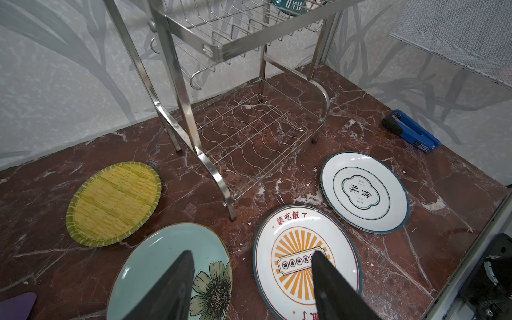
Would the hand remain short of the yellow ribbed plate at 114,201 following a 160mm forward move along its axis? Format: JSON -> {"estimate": true}
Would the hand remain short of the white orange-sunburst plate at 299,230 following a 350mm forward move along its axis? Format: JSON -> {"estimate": false}
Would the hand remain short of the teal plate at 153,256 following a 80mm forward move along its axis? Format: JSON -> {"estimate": true}
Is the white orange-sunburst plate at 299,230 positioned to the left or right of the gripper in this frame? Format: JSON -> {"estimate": "right"}
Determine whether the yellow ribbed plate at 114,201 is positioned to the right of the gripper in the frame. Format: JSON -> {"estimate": false}
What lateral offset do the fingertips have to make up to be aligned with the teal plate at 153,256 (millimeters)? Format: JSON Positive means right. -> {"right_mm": -186}
